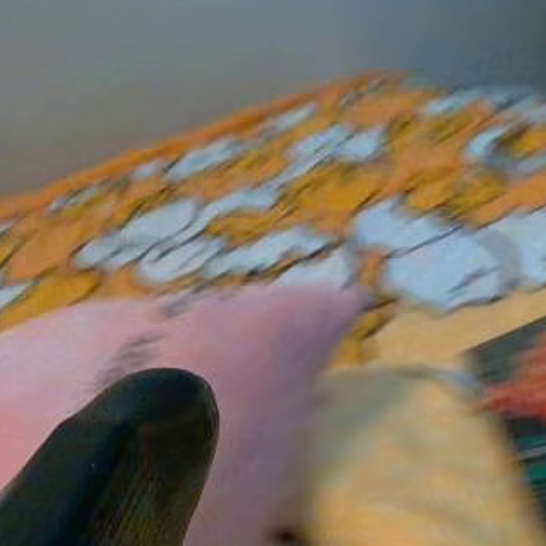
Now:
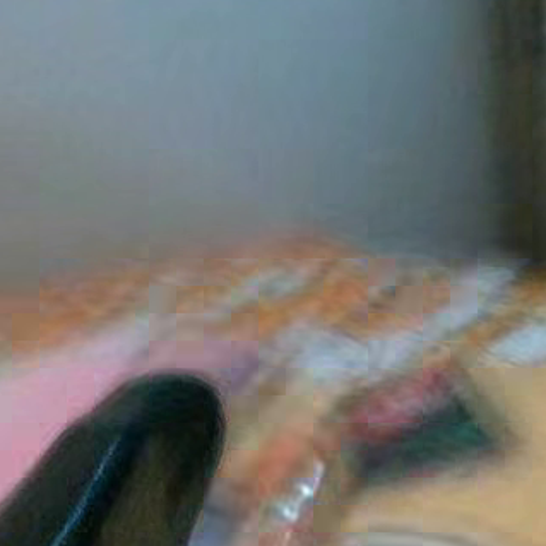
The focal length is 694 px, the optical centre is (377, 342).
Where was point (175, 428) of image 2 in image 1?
on the gripper
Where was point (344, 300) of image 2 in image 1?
[442, 164]
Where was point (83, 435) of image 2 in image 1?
on the gripper
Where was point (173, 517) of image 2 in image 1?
on the gripper
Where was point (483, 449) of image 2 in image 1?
out of view
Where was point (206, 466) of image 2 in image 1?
on the gripper
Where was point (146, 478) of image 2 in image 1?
on the gripper
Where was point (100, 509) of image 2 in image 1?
on the gripper
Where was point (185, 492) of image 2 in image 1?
on the gripper
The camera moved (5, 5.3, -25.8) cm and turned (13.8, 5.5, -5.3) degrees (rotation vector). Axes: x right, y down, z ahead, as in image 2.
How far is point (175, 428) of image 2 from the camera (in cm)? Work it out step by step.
Match in image 1: it moves with the camera, so can't triangulate
Depth by eye ≈ 8.6 cm
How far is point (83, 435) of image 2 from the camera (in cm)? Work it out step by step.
Match in image 1: it moves with the camera, so can't triangulate
Depth by eye ≈ 7.7 cm
